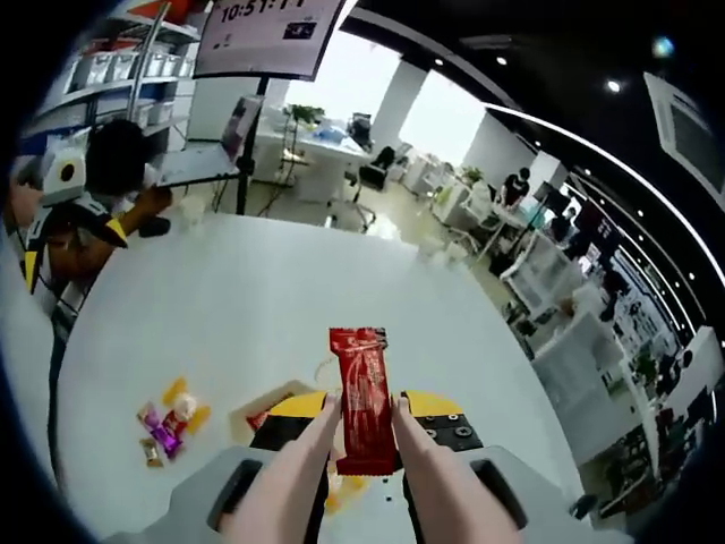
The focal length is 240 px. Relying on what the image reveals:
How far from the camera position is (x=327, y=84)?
3.117m

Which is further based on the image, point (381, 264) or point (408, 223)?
point (408, 223)

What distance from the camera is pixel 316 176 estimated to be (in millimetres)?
2415

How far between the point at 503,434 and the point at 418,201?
426.0 centimetres

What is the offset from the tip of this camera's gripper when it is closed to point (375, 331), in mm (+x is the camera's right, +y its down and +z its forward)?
(-6, -24, 17)

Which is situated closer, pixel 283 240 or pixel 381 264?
pixel 283 240

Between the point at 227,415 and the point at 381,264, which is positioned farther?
the point at 381,264

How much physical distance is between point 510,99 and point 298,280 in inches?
196.53

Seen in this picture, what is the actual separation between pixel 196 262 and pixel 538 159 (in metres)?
6.721

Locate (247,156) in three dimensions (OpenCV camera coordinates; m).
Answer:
(-0.416, -0.429, 0.678)

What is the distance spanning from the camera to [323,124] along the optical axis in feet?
7.081

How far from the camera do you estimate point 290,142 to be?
1.678 m

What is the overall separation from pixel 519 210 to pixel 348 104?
358.6 centimetres

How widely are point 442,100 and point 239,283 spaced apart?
524.8 centimetres

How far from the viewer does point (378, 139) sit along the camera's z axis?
4107mm

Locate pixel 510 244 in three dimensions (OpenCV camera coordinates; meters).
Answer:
(2.336, -0.586, 3.369)

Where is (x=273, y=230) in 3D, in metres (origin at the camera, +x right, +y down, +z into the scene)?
(-0.265, -0.141, 0.634)

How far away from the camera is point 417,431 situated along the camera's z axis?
0.235 feet

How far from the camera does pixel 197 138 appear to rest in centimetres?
273.9

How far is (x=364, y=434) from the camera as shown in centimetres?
9.9

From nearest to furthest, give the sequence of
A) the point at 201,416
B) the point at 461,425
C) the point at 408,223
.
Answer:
the point at 461,425 < the point at 201,416 < the point at 408,223

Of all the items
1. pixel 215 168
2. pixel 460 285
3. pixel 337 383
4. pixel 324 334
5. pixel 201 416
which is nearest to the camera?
pixel 201 416

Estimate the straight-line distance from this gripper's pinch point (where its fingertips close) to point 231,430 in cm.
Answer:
28.7

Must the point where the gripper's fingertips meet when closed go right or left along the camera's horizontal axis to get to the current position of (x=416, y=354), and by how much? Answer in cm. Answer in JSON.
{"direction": "right", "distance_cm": 9.6}

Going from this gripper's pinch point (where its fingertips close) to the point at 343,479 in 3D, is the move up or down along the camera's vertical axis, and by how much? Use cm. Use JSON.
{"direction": "down", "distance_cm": 21.7}

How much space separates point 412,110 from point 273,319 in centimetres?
495.5

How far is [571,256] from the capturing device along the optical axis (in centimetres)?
135.4
